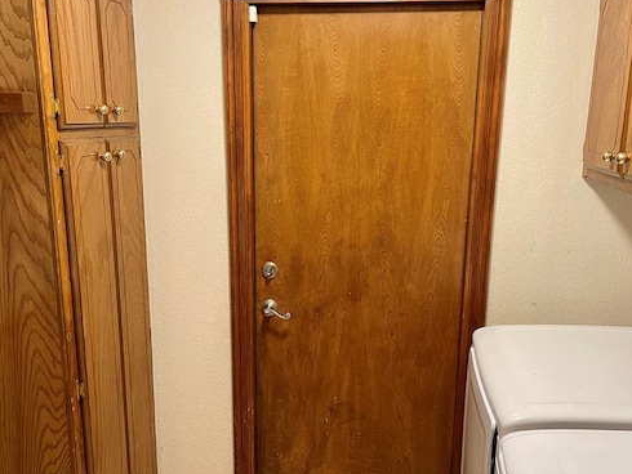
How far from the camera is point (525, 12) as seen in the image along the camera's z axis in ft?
6.69

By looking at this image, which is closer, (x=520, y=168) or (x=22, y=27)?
(x=22, y=27)

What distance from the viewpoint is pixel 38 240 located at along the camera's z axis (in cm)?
165

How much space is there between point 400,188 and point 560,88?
607mm

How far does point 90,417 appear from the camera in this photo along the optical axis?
1.86 meters

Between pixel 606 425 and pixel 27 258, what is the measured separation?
150cm

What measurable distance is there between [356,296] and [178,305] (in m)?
0.66

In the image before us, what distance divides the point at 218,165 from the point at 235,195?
0.12 meters

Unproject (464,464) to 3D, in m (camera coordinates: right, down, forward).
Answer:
(0.50, 0.77, 2.09)

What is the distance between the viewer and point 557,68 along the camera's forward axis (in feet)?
6.77

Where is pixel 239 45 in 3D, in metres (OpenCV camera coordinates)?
(-0.26, -0.64, 2.12)

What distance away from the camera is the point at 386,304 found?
2.30 metres

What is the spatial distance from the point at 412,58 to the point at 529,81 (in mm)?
390

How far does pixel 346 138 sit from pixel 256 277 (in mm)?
610

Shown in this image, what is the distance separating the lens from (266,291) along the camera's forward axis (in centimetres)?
235

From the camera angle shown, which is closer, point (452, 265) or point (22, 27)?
point (22, 27)

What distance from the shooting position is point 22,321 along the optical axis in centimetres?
170

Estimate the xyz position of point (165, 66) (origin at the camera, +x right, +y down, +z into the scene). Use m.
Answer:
(-0.51, -0.58, 2.16)

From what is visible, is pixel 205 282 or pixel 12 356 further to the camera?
pixel 205 282

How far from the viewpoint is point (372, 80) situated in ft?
7.10

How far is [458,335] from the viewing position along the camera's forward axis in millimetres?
2288
